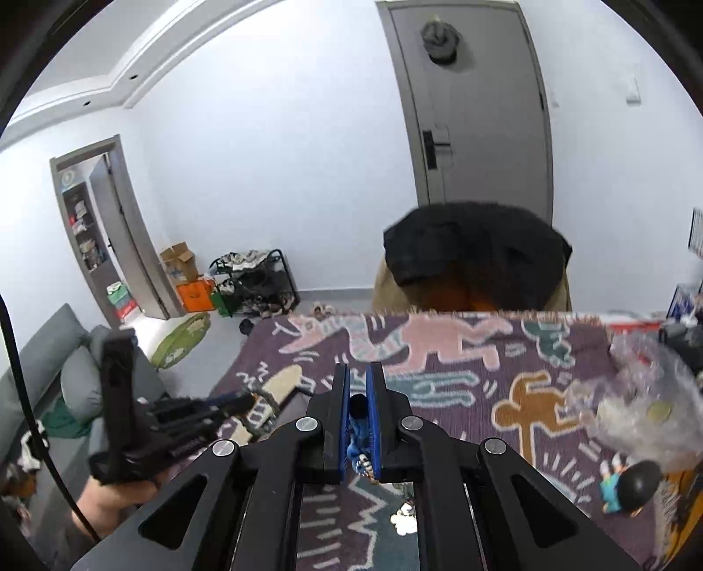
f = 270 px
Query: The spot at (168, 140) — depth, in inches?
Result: It's about 62.1 inches away.
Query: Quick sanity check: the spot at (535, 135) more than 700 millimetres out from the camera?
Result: yep
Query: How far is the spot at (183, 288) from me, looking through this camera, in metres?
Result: 2.313 metres from the camera.
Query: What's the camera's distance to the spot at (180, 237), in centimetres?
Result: 214.5 centimetres, roughly.
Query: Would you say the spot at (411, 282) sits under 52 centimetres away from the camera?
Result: nope
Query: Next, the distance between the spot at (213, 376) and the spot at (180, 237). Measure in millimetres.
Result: About 1434 millimetres apart.
